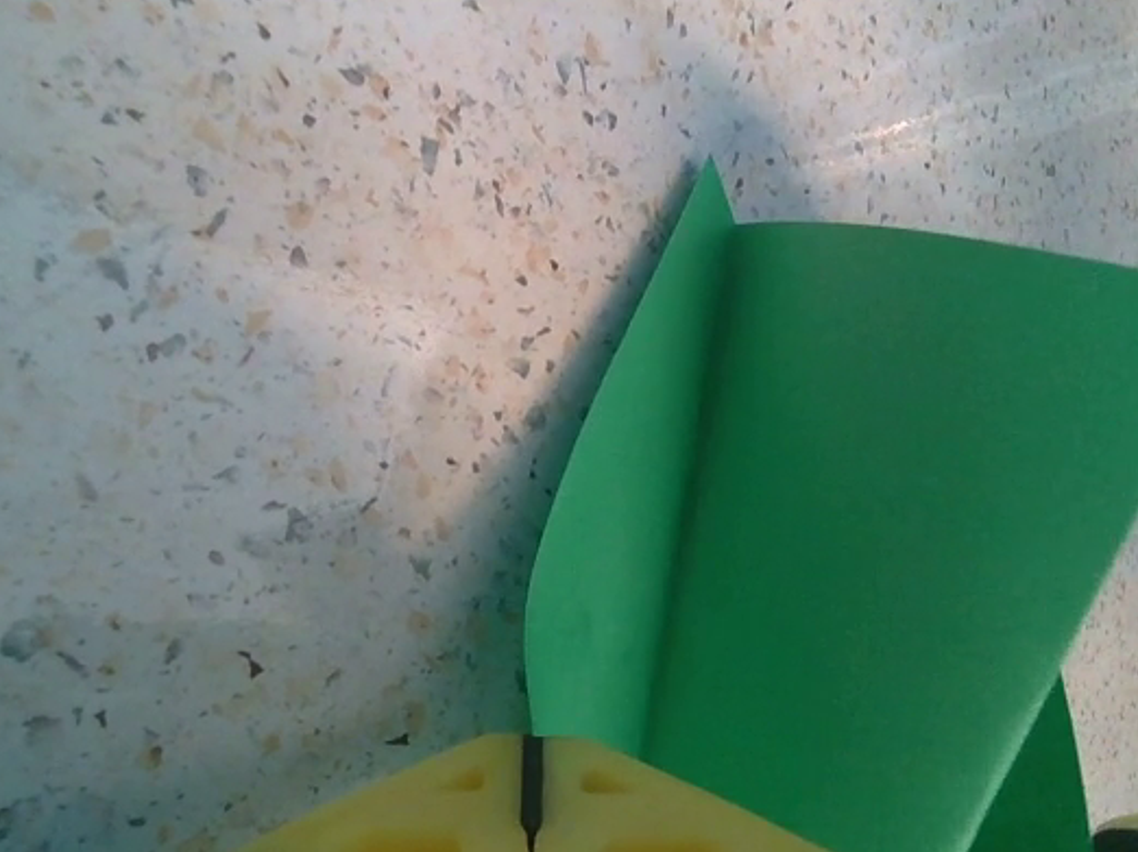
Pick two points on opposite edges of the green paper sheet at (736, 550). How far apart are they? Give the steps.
True size ≈ 6.5 cm
Endpoints: (555, 505), (1071, 636)
Size in the image = √((1071 - 555)² + (636 - 505)²) = 532 px
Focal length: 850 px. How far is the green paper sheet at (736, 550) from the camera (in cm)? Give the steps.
Distance = focal length · true size / size in the image = 850 · 6.5 / 532 = 10.4 cm
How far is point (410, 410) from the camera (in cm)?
10.1
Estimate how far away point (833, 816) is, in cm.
11.1
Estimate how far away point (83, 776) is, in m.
0.079
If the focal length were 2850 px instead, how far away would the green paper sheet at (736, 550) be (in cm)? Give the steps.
Distance = focal length · true size / size in the image = 2850 · 6.5 / 532 = 34.8 cm
